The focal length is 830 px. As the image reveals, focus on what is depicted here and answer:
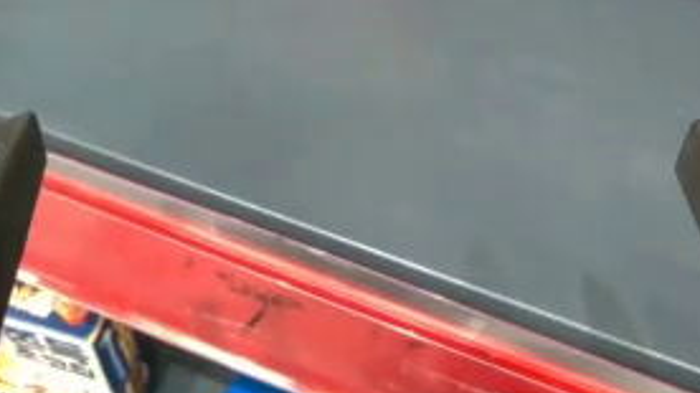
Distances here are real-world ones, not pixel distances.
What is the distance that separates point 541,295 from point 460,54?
104mm

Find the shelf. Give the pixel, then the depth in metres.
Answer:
[516, 16], 0.321 metres

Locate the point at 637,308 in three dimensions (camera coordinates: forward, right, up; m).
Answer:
(0.247, 0.083, -0.032)

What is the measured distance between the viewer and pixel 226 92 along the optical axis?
28.4cm

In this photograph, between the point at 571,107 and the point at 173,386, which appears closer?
the point at 571,107

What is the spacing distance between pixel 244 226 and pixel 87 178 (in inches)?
2.18

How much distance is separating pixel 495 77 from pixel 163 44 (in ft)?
0.395

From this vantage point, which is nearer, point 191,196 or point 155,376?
point 191,196

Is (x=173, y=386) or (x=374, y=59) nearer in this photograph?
(x=374, y=59)

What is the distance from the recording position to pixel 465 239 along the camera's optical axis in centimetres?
26.1

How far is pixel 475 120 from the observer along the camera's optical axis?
29.1 cm

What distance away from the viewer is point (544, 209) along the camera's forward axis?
0.272 m

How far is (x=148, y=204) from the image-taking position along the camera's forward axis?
0.259 meters

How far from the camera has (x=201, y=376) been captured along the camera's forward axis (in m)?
0.624

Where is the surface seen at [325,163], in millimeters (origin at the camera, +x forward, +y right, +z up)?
(274, -9, 11)

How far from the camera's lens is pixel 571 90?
11.95 inches

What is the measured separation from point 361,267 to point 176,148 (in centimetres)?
7.3

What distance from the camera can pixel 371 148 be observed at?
0.280 meters
